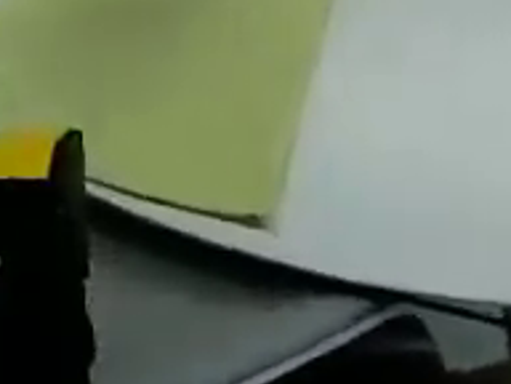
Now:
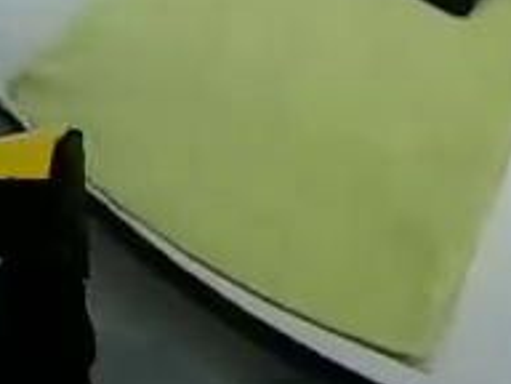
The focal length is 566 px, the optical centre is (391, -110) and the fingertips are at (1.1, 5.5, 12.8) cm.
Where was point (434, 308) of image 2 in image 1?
[270, 173]
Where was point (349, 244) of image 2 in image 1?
[201, 135]
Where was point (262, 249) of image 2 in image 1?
[134, 155]
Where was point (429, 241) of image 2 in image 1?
[262, 121]
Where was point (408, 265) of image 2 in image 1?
[247, 143]
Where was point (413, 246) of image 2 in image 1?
[250, 127]
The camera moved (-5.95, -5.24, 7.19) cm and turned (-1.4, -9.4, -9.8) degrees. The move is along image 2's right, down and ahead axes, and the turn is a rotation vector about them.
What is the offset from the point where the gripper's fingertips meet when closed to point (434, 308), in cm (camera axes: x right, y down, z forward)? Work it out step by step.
Same point in image 1: (270, 173)
Lens distortion: too large to triangulate
Estimated depth ≈ 19.5 cm
Right of the camera ≈ 1.9 cm
Down from the camera ≈ 18.1 cm
Offset = (right, down, depth) - fingertips = (1.9, 18.1, 19.5) - (1.1, 5.5, 12.8) = (0.8, 12.6, 6.7) cm
Is that point where the fingertips would close? no
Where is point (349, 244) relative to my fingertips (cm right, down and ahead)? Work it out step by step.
Same point in image 1: (201, 135)
Lens distortion: too large to triangulate
Estimated depth ≈ 23.0 cm
Right of the camera ≈ -2.0 cm
Down from the camera ≈ 16.8 cm
Offset = (right, down, depth) - fingertips = (-2.0, 16.8, 23.0) - (1.1, 5.5, 12.8) = (-3.1, 11.3, 10.2) cm
Is that point where the fingertips would close? no
